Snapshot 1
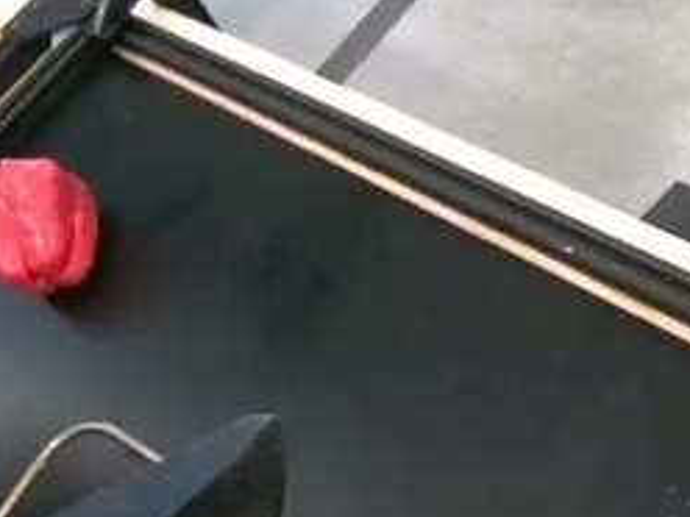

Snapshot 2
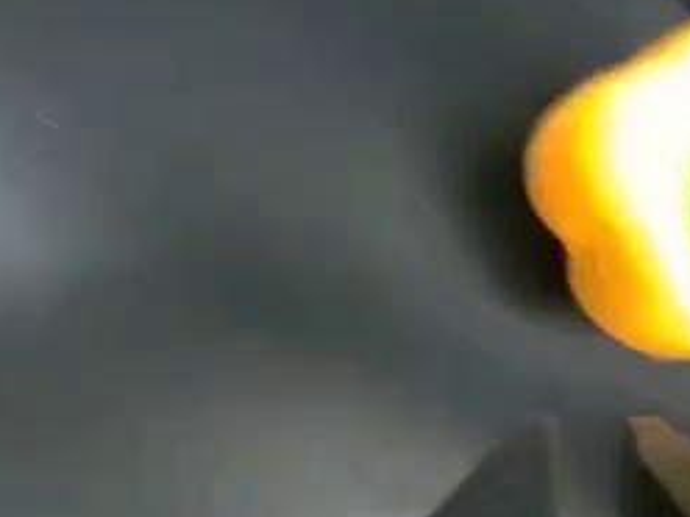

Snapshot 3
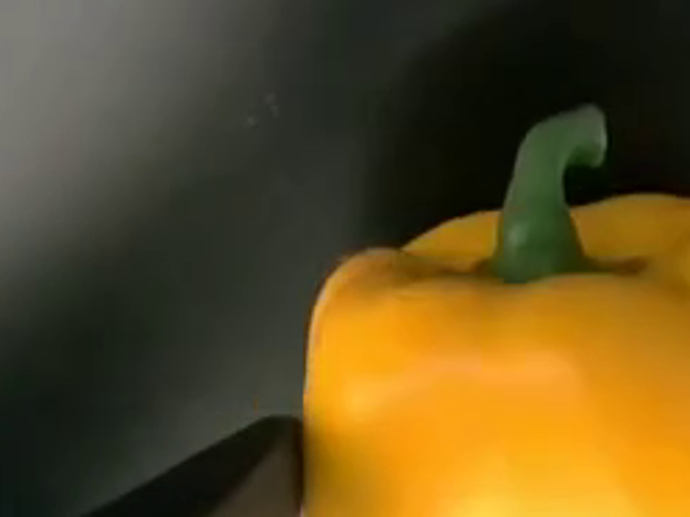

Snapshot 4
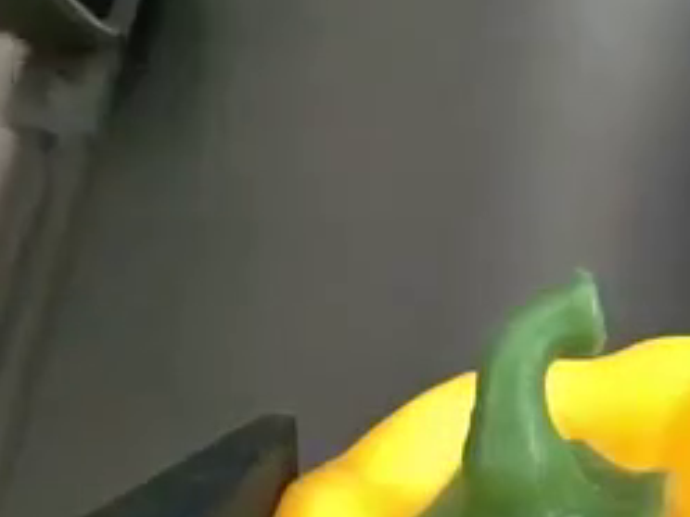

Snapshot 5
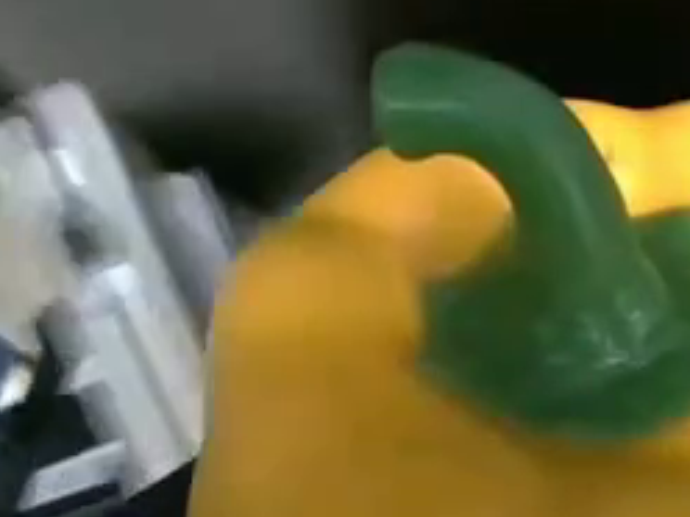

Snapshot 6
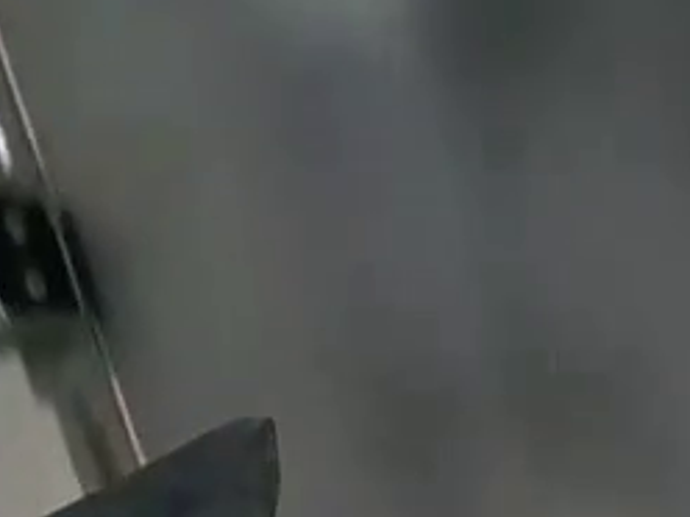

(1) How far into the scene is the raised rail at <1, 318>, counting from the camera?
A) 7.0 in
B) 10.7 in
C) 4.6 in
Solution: B) 10.7 in
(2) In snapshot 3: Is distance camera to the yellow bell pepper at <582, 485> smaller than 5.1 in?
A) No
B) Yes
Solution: B) Yes
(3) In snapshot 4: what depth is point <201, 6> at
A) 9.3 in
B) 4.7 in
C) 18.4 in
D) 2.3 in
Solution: A) 9.3 in
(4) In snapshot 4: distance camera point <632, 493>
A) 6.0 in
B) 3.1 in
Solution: B) 3.1 in
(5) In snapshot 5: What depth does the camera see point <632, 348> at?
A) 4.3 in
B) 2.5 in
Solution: B) 2.5 in
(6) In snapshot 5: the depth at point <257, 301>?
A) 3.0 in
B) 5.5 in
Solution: A) 3.0 in
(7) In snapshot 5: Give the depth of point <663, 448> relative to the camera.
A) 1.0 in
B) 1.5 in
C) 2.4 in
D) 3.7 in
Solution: C) 2.4 in
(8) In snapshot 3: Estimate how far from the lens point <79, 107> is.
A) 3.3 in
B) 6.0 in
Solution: B) 6.0 in
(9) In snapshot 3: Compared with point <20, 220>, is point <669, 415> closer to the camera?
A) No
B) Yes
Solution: B) Yes
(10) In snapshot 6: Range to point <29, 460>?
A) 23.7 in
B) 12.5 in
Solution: B) 12.5 in
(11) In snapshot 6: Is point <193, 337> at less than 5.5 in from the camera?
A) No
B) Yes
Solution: A) No
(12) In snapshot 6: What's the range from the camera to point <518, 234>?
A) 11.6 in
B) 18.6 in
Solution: A) 11.6 in
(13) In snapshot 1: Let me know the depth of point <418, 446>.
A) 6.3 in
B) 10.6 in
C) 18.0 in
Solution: C) 18.0 in
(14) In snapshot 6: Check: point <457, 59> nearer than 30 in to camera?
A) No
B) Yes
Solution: B) Yes
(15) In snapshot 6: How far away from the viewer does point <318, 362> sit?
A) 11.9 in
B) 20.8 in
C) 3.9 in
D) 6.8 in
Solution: A) 11.9 in
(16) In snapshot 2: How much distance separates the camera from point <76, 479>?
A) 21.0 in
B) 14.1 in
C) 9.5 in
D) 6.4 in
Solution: C) 9.5 in
